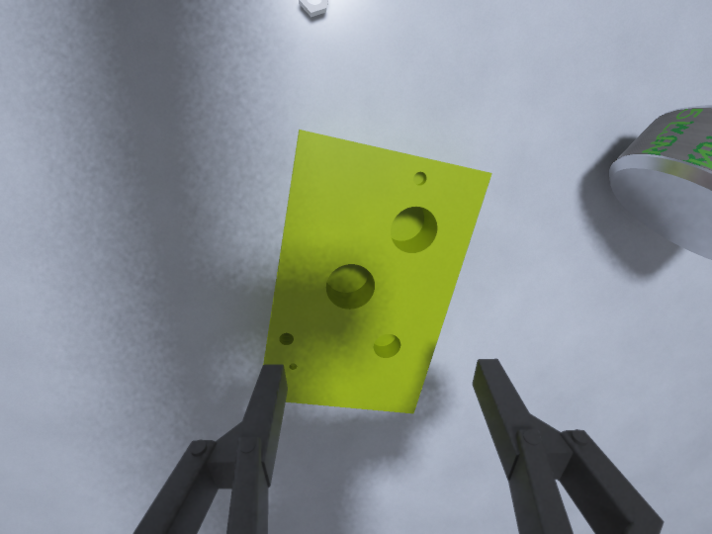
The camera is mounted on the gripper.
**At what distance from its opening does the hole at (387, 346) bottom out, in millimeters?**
about 12 mm

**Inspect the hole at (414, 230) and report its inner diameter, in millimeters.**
about 24 mm

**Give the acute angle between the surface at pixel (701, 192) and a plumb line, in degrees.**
about 1 deg

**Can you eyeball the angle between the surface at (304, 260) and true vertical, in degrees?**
about 90 deg

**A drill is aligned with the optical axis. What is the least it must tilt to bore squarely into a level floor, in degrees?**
about 21 deg

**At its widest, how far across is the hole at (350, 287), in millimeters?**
about 26 mm

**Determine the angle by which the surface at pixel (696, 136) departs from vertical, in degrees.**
about 16 deg

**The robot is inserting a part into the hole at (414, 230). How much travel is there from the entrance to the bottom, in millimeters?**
about 23 mm

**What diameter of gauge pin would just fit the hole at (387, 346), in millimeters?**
about 16 mm

